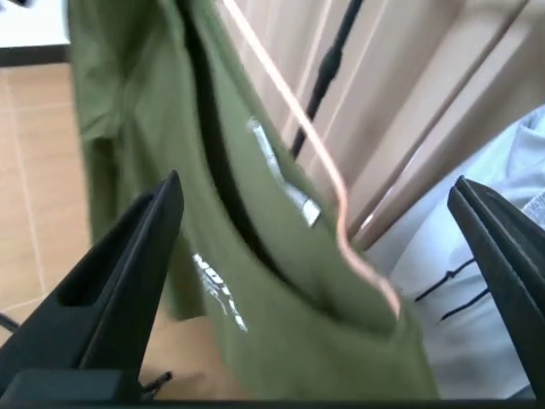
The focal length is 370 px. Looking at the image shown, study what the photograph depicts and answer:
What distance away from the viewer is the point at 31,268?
1.18 m

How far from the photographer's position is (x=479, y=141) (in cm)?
62.8

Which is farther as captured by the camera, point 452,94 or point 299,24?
point 299,24

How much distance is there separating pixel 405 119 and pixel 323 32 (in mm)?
318

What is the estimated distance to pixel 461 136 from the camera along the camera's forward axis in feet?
2.07

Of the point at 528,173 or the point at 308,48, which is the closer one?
the point at 528,173

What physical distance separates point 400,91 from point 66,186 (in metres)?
1.20

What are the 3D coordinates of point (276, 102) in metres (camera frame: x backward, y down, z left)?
(-1.214, -0.336, -0.015)

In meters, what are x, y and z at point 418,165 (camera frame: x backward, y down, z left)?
(-0.708, -0.077, -0.289)

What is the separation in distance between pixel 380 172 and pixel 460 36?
32.9 cm

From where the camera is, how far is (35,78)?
1640mm

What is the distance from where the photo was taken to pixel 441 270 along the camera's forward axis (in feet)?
1.81

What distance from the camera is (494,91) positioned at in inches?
21.80

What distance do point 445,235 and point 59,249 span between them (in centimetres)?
117.7

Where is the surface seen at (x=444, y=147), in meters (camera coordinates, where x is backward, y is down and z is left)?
(-0.654, -0.105, -0.316)

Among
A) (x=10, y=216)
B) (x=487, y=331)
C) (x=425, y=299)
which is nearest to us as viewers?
(x=487, y=331)

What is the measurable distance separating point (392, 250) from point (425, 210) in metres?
0.16

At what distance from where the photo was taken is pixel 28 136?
57.67 inches

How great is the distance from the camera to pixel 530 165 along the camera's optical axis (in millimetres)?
455

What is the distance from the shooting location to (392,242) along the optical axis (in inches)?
32.31

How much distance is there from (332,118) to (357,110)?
0.08 metres

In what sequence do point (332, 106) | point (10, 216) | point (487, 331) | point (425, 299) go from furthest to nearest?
point (10, 216)
point (332, 106)
point (425, 299)
point (487, 331)
